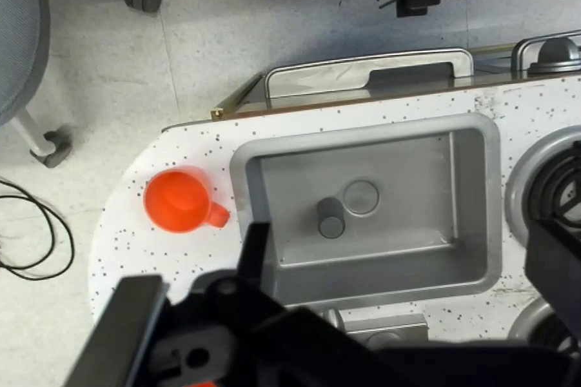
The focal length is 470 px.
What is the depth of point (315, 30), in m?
0.928
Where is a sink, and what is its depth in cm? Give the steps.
Pixel: (492, 209)
Endpoints: (361, 128), (382, 304)
Span in pixels = sqrt((382 - 361)^2 + (304 - 128)^2) = 177 px
True span ≈ 17.7 cm
Distance = focal length * true span / span in pixels = 470 * 17.7 / 177 = 47.0 cm
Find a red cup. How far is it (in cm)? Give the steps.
Pixel: (175, 199)
Endpoints: (144, 204), (211, 195)
Span in pixels = sqrt((211 - 144)^2 + (204 - 195)^2) = 68 px
True span ≈ 6.0 cm
Distance = focal length * true span / span in pixels = 470 * 6.0 / 68 = 41.5 cm
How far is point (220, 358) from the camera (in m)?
0.098
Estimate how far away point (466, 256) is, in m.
0.491
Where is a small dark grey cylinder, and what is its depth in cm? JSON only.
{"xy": [333, 217], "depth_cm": 50.2}
